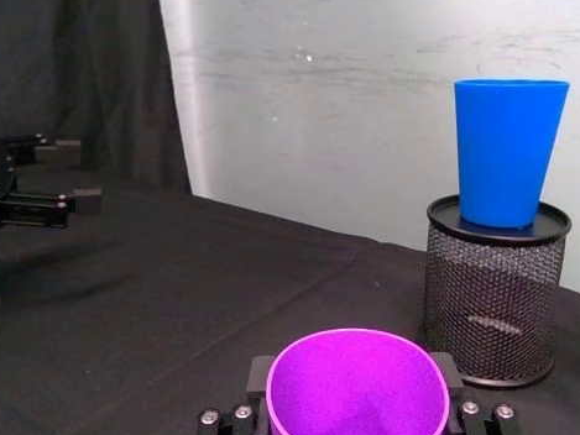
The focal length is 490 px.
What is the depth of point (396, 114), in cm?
78.8
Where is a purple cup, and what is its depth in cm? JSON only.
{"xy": [354, 402], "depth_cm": 16.7}
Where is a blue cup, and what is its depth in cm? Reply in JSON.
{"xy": [506, 150], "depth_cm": 26.4}
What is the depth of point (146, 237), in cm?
53.3
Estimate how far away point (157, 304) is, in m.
0.39
